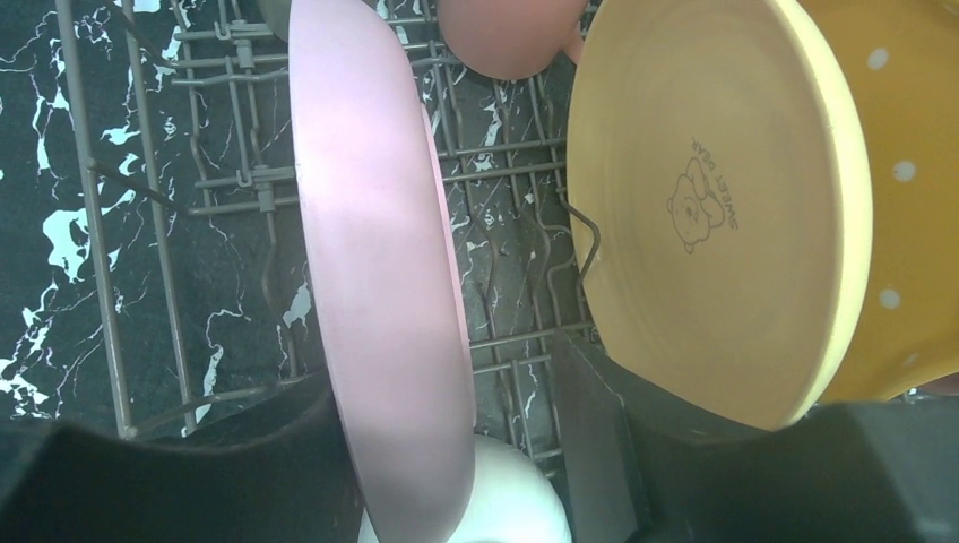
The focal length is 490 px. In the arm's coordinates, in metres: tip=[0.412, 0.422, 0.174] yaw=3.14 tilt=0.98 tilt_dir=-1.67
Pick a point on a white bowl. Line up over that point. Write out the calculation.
White bowl: at (509, 498)
Going straight down, the gripper lands at: (454, 334)
Gap right in the image ≈ 0.034 m
Gap up in the image ≈ -0.081 m
Image right, in the arm's axes = (cos(yaw), sin(yaw)) = (cos(3.14), sin(3.14)) = (-1.000, 0.002)
Image up, in the arm's axes = (-sin(yaw), cos(yaw)) = (-0.002, -1.000)
Move = gap right × image right + gap up × image up = 0.034 × (-1.000, 0.002) + (-0.081) × (-0.002, -1.000) = (-0.034, 0.081) m
New position = tip + move = (0.412, 0.422) + (-0.034, 0.081) = (0.378, 0.503) m
Length of the move = √((-0.034)² + 0.081²) = 0.088 m
Lined up before the move (within 0.02 m)? 0.088 ≥ 0.02, so no
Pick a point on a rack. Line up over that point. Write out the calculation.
Rack: at (226, 182)
Going straight down, the gripper lands at: (454, 334)
Gap right in the image ≈ -0.114 m
Gap up in the image ≈ 0.083 m
Image right, in the arm's axes = (cos(yaw), sin(yaw)) = (cos(3.14), sin(3.14)) = (-1.000, 0.002)
Image up, in the arm's axes = (-sin(yaw), cos(yaw)) = (-0.002, -1.000)
Move = gap right × image right + gap up × image up = -0.114 × (-1.000, 0.002) + 0.083 × (-0.002, -1.000) = (0.114, -0.083) m
New position = tip + move = (0.412, 0.422) + (0.114, -0.083) = (0.526, 0.339) m
Length of the move = √(0.114² + (-0.083)²) = 0.141 m
Lined up before the move (within 0.02 m)? 0.141 ≥ 0.02, so no
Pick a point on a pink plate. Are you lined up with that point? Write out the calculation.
Pink plate: at (386, 284)
Going straight down, the gripper lands at: (454, 334)
Gap right in the image ≈ -0.018 m
Gap up in the image ≈ 0.009 m
Image right, in the arm's axes = (cos(yaw), sin(yaw)) = (cos(3.14), sin(3.14)) = (-1.000, 0.002)
Image up, in the arm's axes = (-sin(yaw), cos(yaw)) = (-0.002, -1.000)
Move = gap right × image right + gap up × image up = -0.018 × (-1.000, 0.002) + 0.009 × (-0.002, -1.000) = (0.018, -0.009) m
New position = tip + move = (0.412, 0.422) + (0.018, -0.009) = (0.430, 0.413) m
Length of the move = √(0.018² + (-0.009)²) = 0.02012 m
Lined up (within 0.02 m)? 0.02012 ≥ 0.02, so no
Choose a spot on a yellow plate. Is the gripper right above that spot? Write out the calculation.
Yellow plate: at (701, 204)
Going straight down, the gripper lands at: (454, 334)
Gap right in the image ≈ 0.109 m
Gap up in the image ≈ 0.053 m
Image right, in the arm's axes = (cos(yaw), sin(yaw)) = (cos(3.14), sin(3.14)) = (-1.000, 0.002)
Image up, in the arm's axes = (-sin(yaw), cos(yaw)) = (-0.002, -1.000)
Move = gap right × image right + gap up × image up = 0.109 × (-1.000, 0.002) + 0.053 × (-0.002, -1.000) = (-0.109, -0.053) m
New position = tip + move = (0.412, 0.422) + (-0.109, -0.053) = (0.303, 0.369) m
Length of the move = √((-0.109)² + (-0.053)²) = 0.121 m
Lined up (within 0.02 m)? 0.121 ≥ 0.02, so no
